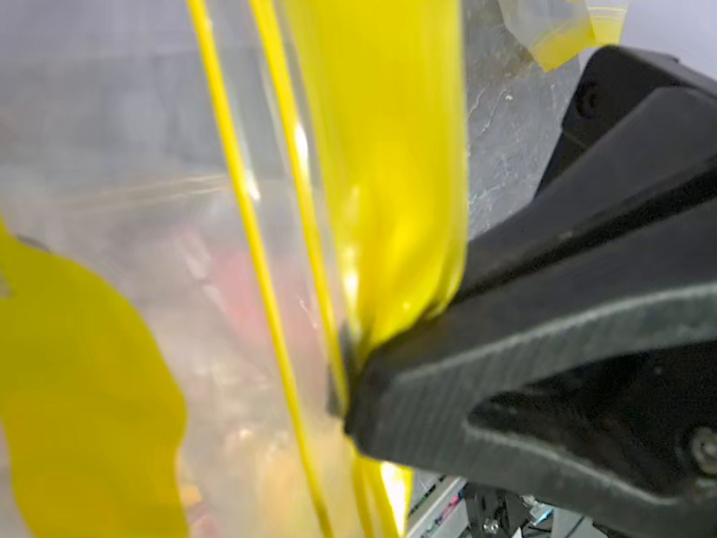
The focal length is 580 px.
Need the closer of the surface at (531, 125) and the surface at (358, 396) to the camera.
The surface at (358, 396).

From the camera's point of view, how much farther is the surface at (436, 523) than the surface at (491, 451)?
0.345m.

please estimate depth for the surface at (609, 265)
0.082m.

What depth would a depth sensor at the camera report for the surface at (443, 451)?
0.085m.

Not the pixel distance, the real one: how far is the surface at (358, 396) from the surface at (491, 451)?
0.023m.

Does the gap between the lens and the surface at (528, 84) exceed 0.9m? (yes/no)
No.

